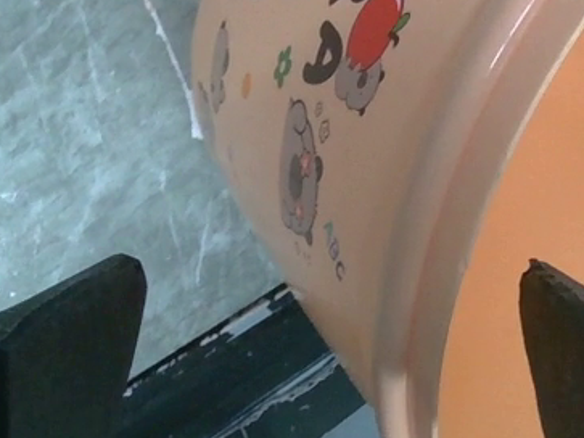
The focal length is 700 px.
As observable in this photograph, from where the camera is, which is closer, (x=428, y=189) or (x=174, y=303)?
(x=428, y=189)

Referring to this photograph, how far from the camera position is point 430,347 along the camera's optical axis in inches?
5.04

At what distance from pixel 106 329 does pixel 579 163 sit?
0.215 meters

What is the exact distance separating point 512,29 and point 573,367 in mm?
57

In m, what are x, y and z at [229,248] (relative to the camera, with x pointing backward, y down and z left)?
(-0.416, 0.017, 0.036)

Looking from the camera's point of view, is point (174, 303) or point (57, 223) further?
point (174, 303)

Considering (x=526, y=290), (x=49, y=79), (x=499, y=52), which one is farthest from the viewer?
(x=49, y=79)

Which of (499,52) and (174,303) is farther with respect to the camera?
(174,303)

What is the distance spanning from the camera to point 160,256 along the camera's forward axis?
1.303ft

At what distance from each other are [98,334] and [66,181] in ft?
0.812

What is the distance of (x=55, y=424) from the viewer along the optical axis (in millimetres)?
113

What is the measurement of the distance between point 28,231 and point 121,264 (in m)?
0.239

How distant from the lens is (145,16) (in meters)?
0.355

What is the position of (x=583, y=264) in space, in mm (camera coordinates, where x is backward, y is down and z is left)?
(-272, 19, -118)

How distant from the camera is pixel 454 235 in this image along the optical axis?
12.0 cm

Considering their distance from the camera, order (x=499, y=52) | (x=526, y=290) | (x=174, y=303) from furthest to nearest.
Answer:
(x=174, y=303), (x=526, y=290), (x=499, y=52)

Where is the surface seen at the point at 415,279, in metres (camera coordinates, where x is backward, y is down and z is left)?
(-0.127, 0.011, -0.023)

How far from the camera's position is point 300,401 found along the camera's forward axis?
0.468 m

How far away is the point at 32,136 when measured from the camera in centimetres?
34.7

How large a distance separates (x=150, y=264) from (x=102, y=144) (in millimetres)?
74

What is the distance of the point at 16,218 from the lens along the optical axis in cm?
35.4

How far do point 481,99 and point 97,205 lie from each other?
0.288m

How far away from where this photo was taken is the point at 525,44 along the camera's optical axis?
0.371ft
